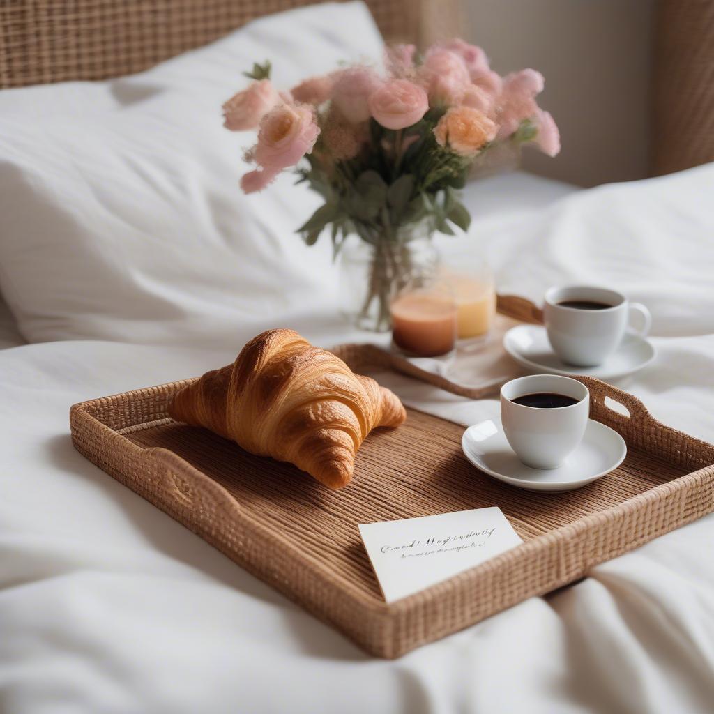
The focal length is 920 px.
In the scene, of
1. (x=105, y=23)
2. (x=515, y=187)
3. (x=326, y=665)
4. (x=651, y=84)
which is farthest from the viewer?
(x=651, y=84)

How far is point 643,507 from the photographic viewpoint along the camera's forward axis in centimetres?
78

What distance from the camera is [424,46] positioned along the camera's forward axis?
2025mm

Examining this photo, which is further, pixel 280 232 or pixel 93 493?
pixel 280 232

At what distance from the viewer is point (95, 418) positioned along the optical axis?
0.97 meters

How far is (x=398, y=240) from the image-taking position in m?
1.29

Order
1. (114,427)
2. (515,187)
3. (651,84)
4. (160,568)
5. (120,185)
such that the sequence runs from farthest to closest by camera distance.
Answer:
(651,84)
(515,187)
(120,185)
(114,427)
(160,568)

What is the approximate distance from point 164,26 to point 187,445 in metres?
1.04

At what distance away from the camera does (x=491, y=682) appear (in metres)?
0.63

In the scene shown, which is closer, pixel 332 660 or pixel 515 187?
pixel 332 660

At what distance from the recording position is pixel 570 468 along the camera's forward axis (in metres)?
0.89

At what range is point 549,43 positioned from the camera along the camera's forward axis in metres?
2.42

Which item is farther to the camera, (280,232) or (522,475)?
(280,232)

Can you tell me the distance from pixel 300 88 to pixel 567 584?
0.74m

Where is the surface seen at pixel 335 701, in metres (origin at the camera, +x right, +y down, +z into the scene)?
(-0.01, 0.23, 0.61)

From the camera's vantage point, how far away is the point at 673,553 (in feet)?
2.52

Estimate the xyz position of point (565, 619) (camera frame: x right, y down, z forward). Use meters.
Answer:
(0.16, 0.20, 0.71)

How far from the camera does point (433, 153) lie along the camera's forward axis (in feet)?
3.84

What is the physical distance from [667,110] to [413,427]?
5.34 ft

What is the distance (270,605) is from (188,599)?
0.06 m

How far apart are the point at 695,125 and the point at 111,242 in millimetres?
1531

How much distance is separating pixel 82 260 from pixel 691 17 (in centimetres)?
163

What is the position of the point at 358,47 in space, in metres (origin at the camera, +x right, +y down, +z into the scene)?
(0.00, -0.58, 1.71)
